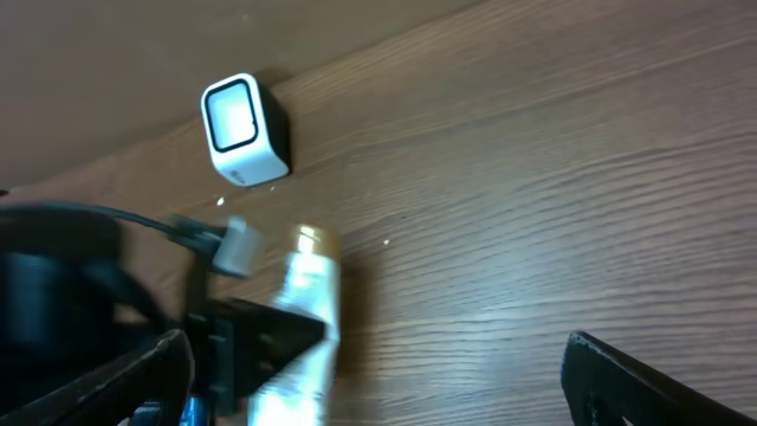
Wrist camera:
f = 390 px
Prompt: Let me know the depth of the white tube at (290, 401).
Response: Roughly 36.4 centimetres

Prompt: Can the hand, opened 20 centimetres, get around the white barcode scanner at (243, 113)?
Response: Yes

